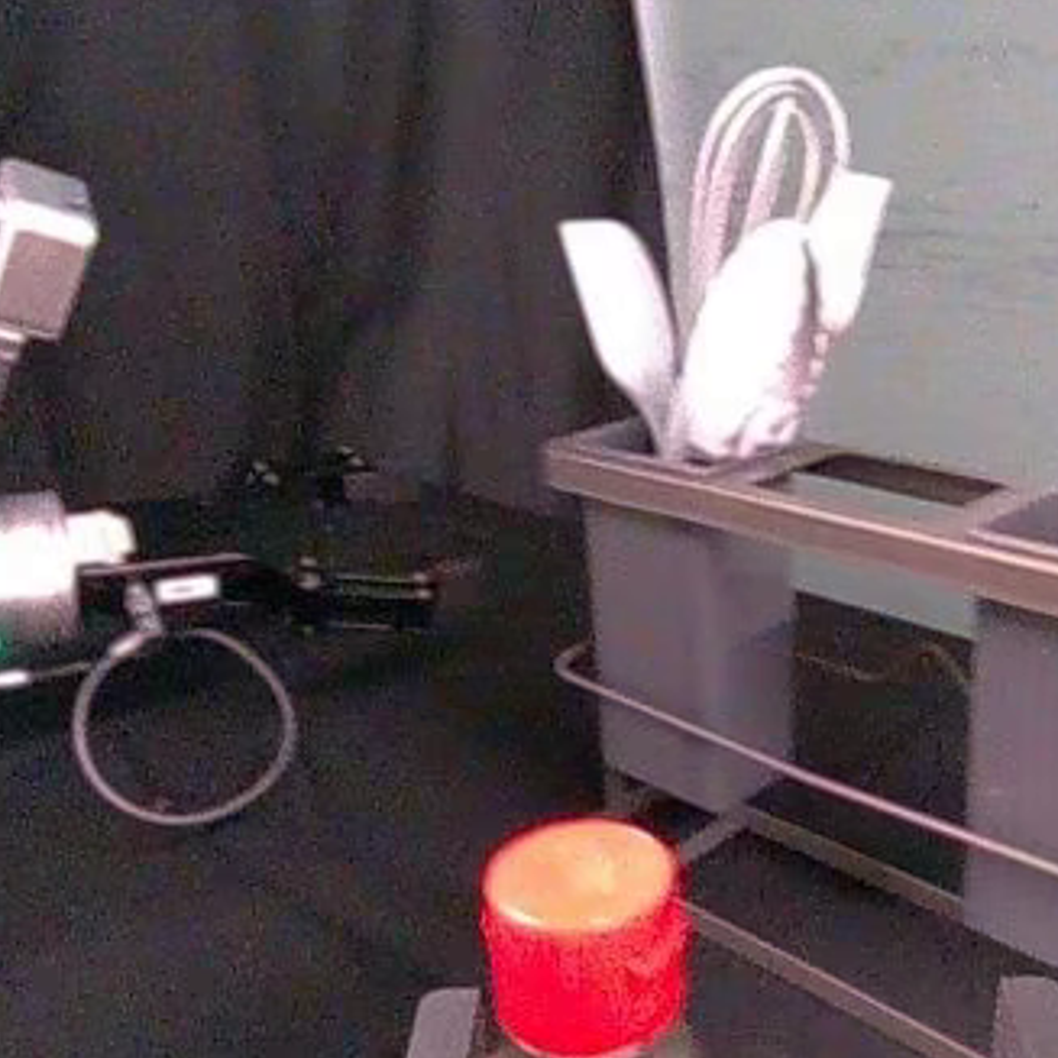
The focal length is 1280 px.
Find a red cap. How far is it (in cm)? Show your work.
Pixel: (584, 926)
Opposite edges: (584, 820), (584, 1056)
Apparent span = 1056 - 820 = 236 px
True span ≈ 3.6 cm
Distance = focal length · true span / apparent span = 1280 · 3.6 / 236 = 19.5 cm
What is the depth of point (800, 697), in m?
0.608
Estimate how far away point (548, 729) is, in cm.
57.4
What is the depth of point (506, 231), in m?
1.039
